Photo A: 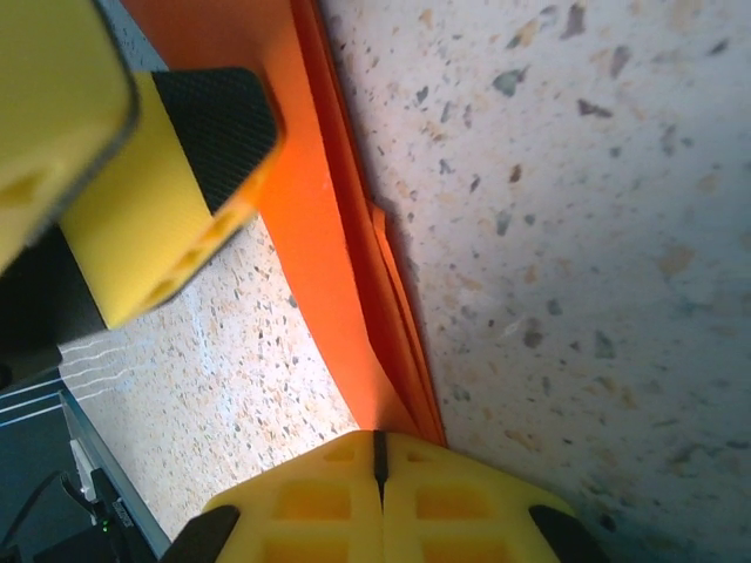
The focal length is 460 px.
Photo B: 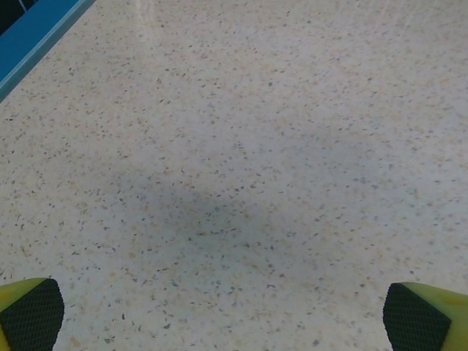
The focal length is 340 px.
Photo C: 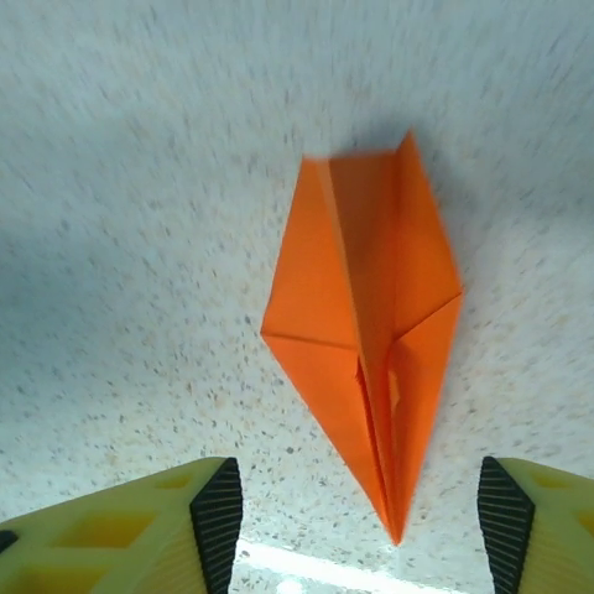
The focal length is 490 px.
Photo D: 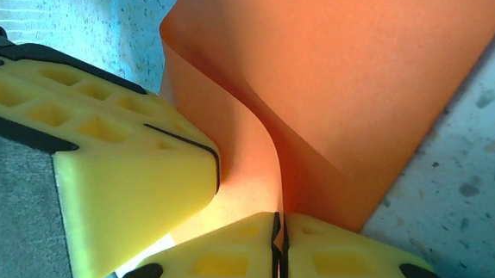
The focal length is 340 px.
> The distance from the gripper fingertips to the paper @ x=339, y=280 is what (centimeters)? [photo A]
3.7 centimetres
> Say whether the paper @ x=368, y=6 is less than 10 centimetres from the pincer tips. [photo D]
yes
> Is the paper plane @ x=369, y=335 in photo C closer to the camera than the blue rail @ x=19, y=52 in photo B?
yes
